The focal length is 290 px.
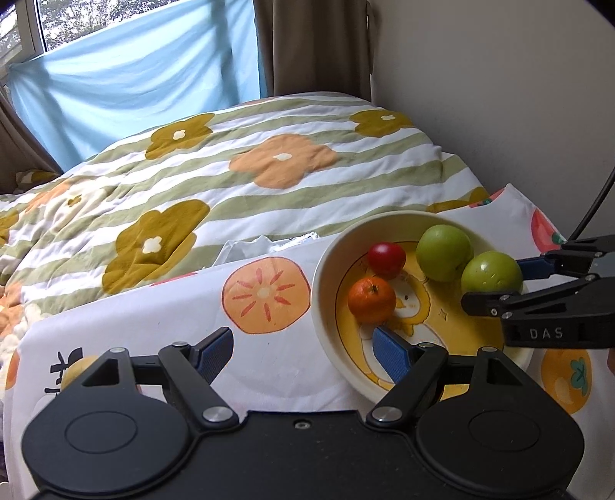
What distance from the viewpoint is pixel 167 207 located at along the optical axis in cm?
64.9

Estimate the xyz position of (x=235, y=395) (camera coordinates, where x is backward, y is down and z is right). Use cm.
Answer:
(-20.5, 10.0, -5.3)

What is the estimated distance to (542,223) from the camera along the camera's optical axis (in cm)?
26.8

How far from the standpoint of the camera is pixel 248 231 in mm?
569

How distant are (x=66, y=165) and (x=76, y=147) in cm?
12.3

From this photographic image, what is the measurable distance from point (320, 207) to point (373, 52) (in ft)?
3.329

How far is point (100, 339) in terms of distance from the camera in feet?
0.776

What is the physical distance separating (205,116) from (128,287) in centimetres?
75.8

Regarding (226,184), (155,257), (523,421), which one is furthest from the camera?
(226,184)

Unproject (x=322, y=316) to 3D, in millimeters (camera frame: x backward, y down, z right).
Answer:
(-211, 37, 15)

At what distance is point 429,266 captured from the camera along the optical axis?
0.775 ft

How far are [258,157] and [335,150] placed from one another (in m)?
0.221

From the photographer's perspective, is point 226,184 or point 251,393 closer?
point 251,393

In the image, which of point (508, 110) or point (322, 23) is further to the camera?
point (322, 23)

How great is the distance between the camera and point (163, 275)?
1.670 feet

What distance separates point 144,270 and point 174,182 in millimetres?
301

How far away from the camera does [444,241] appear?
227mm

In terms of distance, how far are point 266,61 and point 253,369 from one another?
1367 millimetres

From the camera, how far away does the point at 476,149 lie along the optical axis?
784 mm

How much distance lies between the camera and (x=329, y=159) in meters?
0.739

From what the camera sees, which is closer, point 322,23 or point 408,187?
point 408,187

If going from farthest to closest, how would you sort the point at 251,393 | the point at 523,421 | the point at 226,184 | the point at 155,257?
the point at 226,184 > the point at 155,257 > the point at 251,393 > the point at 523,421

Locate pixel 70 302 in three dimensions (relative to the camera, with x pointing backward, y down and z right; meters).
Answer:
(-0.501, 0.083, -0.540)
